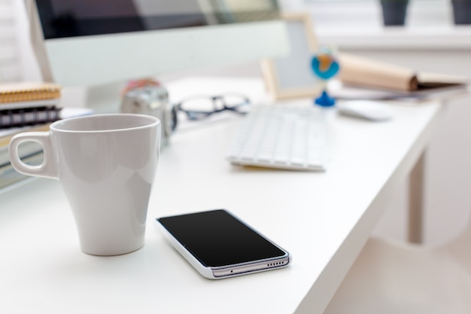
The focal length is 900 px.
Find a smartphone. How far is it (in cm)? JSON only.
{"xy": [221, 244], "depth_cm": 86.7}
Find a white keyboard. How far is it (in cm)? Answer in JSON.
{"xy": [281, 138], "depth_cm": 116.4}
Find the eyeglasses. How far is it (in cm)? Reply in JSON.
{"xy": [213, 105], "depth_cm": 142.4}
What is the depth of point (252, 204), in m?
0.976
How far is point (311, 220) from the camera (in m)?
0.934
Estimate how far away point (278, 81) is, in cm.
156.4
